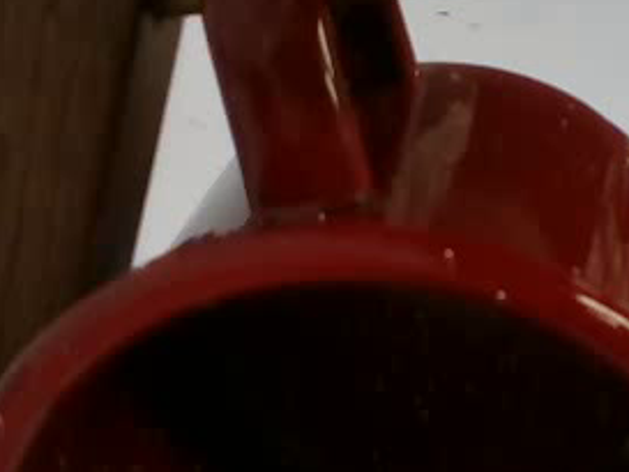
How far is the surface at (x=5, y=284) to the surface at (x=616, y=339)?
9.7 cm
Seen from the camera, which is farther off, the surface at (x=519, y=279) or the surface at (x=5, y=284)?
The surface at (x=5, y=284)
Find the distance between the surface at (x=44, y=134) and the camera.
17.8 cm
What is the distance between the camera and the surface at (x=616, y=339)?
12.6 cm
